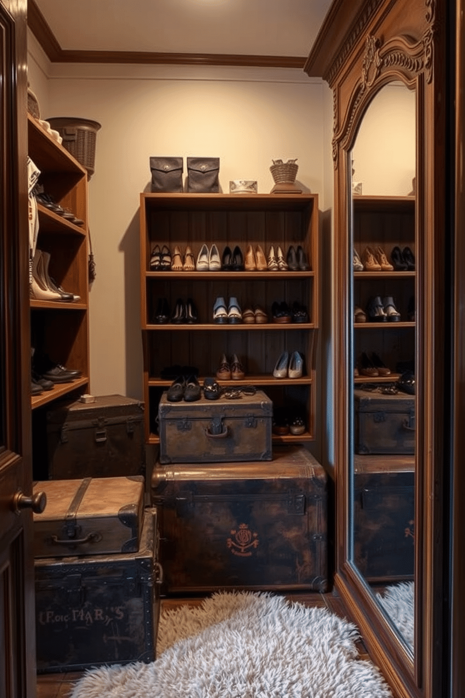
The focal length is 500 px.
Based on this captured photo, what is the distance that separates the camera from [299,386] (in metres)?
2.95

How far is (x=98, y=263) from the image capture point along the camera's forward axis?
291 cm

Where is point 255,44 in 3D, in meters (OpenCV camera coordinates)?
(0.13, -1.65, 2.72)

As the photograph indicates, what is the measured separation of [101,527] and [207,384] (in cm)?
92

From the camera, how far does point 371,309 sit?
1.92 m

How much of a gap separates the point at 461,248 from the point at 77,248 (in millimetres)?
2049

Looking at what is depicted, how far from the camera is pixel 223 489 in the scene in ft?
7.48

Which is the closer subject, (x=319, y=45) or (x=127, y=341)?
(x=319, y=45)

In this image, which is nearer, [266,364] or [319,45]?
[319,45]

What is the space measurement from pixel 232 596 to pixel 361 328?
1.31 metres

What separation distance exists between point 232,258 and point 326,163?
78cm

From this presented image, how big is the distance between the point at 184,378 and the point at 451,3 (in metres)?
1.93

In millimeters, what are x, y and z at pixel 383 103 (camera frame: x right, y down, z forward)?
(517, -843, 1726)

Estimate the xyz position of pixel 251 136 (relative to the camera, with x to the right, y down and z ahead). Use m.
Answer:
(0.11, -1.24, 2.93)

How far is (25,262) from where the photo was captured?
3.69ft

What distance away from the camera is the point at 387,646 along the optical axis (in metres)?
1.73

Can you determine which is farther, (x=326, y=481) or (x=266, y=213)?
(x=266, y=213)

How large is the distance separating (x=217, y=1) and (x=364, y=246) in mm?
1403

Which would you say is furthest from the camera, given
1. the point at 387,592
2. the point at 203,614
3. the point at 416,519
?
the point at 203,614

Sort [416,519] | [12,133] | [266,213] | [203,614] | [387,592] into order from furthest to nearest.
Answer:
[266,213] > [203,614] > [387,592] > [416,519] > [12,133]

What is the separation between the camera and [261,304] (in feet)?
9.66

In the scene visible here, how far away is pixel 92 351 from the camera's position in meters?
2.94

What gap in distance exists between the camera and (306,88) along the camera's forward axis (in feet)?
9.62
